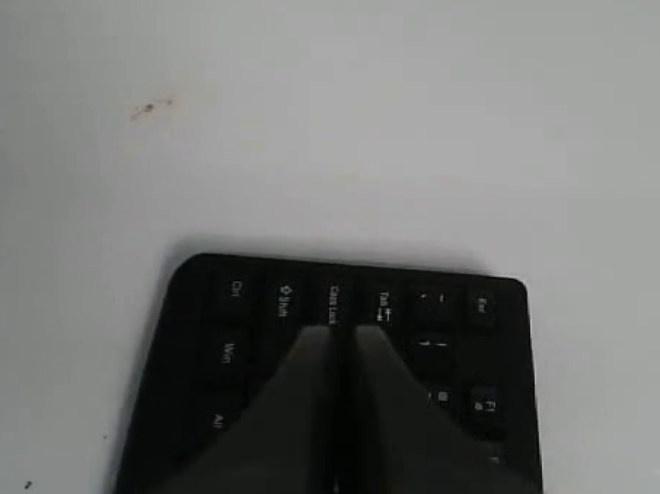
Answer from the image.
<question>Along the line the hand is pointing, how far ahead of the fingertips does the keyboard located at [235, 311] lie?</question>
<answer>141 millimetres</answer>
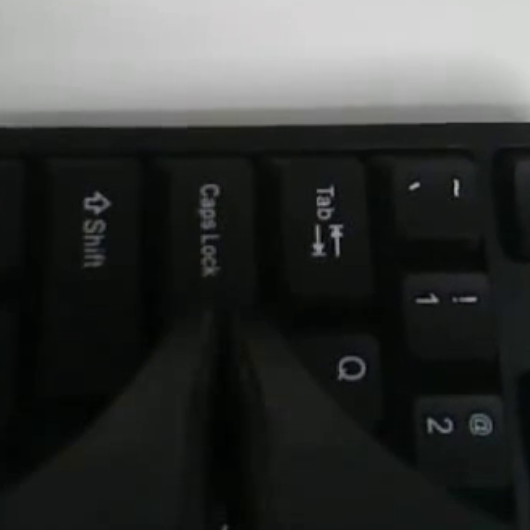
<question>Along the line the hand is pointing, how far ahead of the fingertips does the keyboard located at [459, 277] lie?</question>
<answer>16 millimetres</answer>
